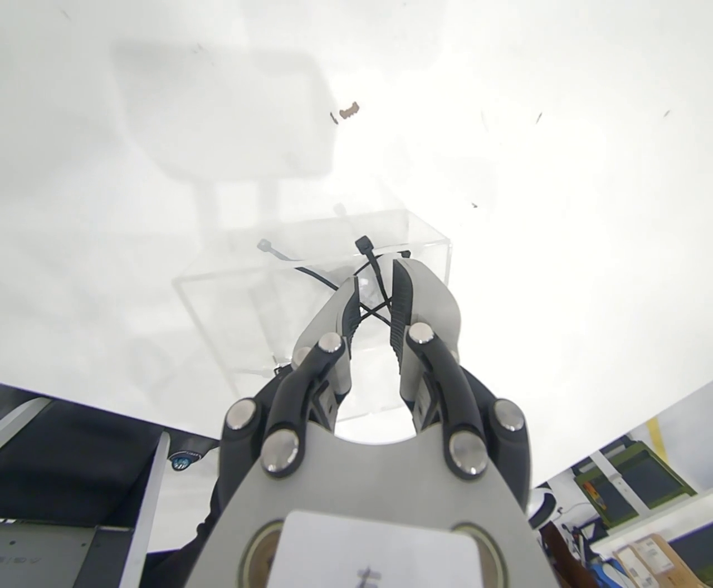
Question: Range to the small brown scrap seen at column 350, row 110? No need to be exact.
Answer: around 4 inches

Question: Give the depth of the spot at pixel column 210, row 465 relative to the camera. No need to be exact.
Answer: around 47 inches

Question: For the log: distance between the small brown scrap seen at column 350, row 110 and the spot at pixel column 135, row 248? No need to be exact.
Answer: around 4 inches

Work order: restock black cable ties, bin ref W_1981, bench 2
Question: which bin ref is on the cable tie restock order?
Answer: Bin ref W_1981

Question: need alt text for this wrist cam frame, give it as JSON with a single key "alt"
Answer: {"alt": "Robot gripper reaching toward black cable ties at a clear plastic box on a white table"}

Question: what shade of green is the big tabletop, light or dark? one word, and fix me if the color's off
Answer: White

Question: Please tell me whether the spot at pixel column 349, row 399 or the spot at pixel column 135, row 248 is farther from the camera.
Answer: the spot at pixel column 349, row 399

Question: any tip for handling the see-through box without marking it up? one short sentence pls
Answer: Grip it gently by the edges so the clear walls don't get scratched.

